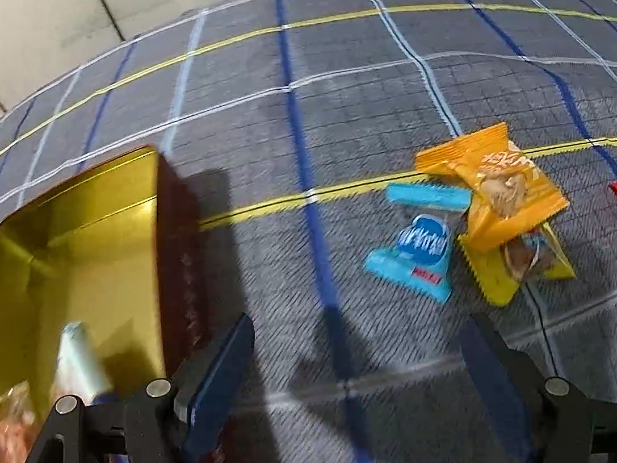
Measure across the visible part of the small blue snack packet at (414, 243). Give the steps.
Physical span ≈ 5.3 cm
Opposite edges: (405, 286), (427, 184)
Span in the image = √((427 − 405)² + (286 − 184)²) = 104 px
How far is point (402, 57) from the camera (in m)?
0.264
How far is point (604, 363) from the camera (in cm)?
14.3
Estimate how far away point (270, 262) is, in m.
0.185
